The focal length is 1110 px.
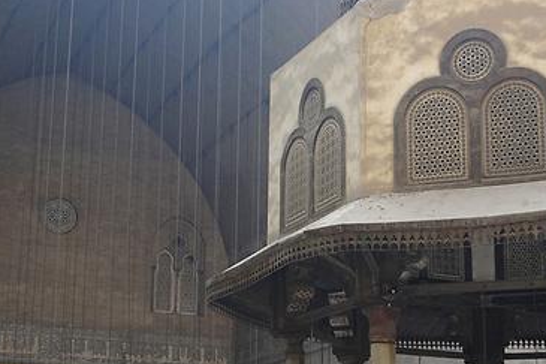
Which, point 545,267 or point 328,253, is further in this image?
point 545,267

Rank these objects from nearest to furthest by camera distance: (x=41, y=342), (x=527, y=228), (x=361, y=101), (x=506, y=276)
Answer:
(x=527, y=228) < (x=361, y=101) < (x=506, y=276) < (x=41, y=342)

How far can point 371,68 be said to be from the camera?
8.16m

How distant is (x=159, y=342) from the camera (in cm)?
2645

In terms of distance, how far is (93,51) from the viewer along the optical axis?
87.3 feet

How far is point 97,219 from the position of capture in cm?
2652

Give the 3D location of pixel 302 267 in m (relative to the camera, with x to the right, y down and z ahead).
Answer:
(0.23, 0.64, 8.40)

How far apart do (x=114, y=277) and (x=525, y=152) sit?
19711 millimetres

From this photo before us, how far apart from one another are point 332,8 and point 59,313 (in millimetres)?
9985

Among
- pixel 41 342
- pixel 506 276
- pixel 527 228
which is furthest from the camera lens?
pixel 41 342

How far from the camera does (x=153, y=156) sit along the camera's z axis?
2752 centimetres

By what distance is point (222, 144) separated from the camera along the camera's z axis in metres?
26.2

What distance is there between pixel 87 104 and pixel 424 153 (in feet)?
66.5

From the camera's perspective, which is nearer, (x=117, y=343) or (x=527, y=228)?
(x=527, y=228)

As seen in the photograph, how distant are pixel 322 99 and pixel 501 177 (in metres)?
1.73

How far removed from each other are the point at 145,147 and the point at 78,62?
100 inches

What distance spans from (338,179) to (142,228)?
19.0 meters

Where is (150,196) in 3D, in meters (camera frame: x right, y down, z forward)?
(-2.93, 0.37, 27.20)

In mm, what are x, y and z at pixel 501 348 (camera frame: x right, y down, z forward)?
(2051, 1489, 9828)

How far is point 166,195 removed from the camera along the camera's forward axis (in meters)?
27.4

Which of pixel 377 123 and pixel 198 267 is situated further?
pixel 198 267

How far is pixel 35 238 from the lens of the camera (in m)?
26.0

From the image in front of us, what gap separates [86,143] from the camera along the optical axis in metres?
27.0
